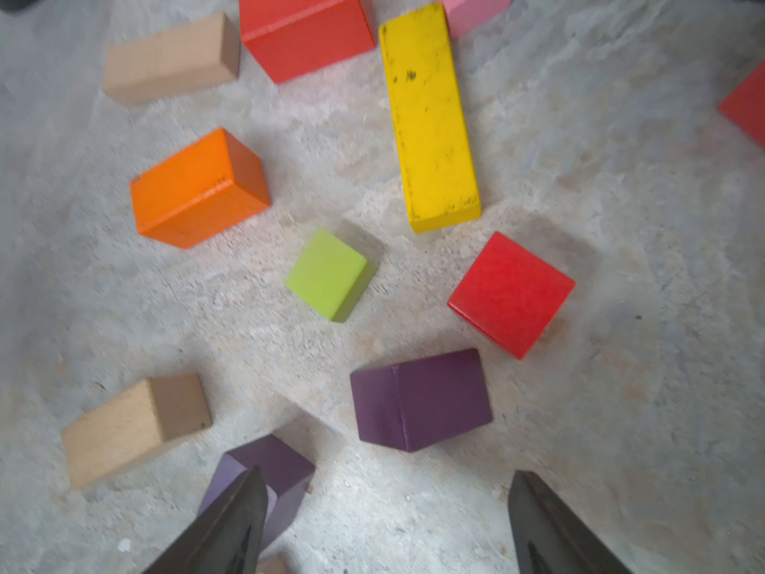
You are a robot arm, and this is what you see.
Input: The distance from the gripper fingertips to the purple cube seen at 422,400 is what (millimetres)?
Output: approximately 33 mm
